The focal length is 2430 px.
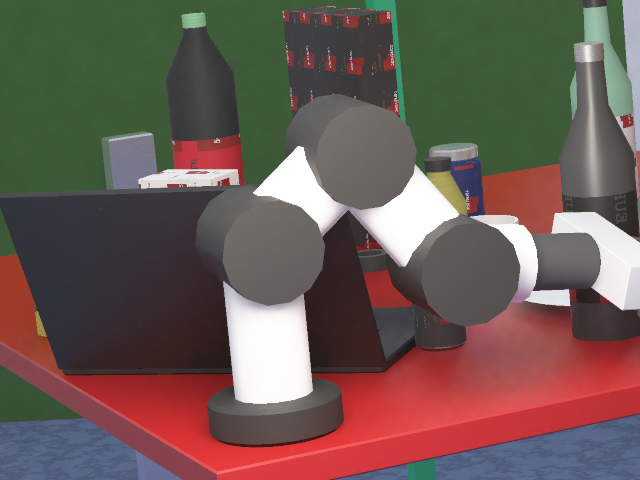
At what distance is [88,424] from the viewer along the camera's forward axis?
237.47 inches

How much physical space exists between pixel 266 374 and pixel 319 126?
230 mm

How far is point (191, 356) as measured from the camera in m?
2.487

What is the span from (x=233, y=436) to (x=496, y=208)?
1142 millimetres

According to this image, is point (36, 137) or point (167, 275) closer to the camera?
point (167, 275)

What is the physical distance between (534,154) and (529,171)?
226.6cm

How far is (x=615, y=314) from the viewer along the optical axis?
2.469 metres

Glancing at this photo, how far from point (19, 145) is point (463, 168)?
317.0 centimetres

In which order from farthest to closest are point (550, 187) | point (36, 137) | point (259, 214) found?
1. point (36, 137)
2. point (550, 187)
3. point (259, 214)

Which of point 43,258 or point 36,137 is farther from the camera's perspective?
point 36,137

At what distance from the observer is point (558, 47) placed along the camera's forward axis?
5.749m

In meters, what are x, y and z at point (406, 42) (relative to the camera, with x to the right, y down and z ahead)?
(0.206, -0.471, 5.798)

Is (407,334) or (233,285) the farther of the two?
(407,334)

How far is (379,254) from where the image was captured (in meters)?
2.940

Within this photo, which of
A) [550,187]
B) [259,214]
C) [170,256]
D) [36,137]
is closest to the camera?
[259,214]

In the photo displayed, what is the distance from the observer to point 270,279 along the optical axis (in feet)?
7.142

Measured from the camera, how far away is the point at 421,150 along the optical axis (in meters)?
5.844

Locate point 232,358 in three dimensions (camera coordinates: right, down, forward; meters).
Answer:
(-0.080, 0.109, 2.229)

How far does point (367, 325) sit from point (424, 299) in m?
0.216

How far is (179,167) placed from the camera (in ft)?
10.174

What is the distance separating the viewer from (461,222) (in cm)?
219.3

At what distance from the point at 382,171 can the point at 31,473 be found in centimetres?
357.0

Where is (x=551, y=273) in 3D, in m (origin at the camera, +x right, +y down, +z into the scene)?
(0.215, 0.031, 2.257)
